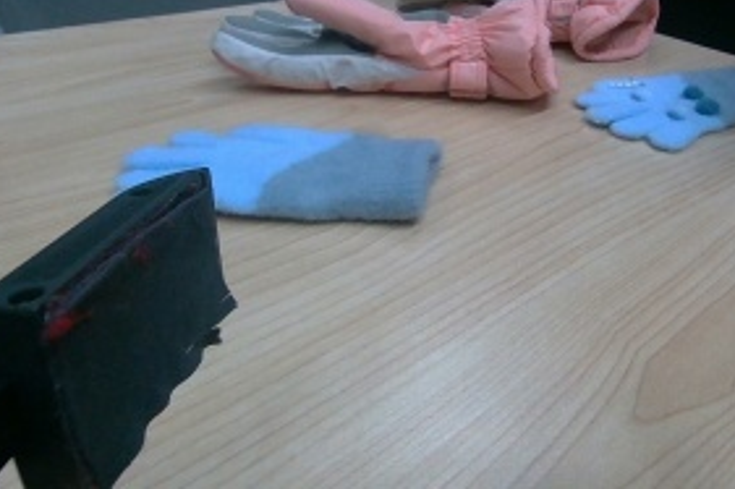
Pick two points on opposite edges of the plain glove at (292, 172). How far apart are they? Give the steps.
Actual span ≈ 13.6 cm
Endpoints: (125, 163), (433, 181)
Span in the image = sqrt((433 - 125)^2 + (181 - 163)^2) = 309 px
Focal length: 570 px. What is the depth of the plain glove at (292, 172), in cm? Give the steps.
Distance from the camera = focal length * actual span / span in the image = 570 * 13.6 / 309 = 25.1 cm
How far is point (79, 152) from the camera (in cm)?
26.6
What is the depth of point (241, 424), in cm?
14.7
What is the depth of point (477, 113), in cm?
33.2
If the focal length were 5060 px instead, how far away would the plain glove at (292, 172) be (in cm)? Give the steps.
Distance from the camera = focal length * actual span / span in the image = 5060 * 13.6 / 309 = 222.7 cm
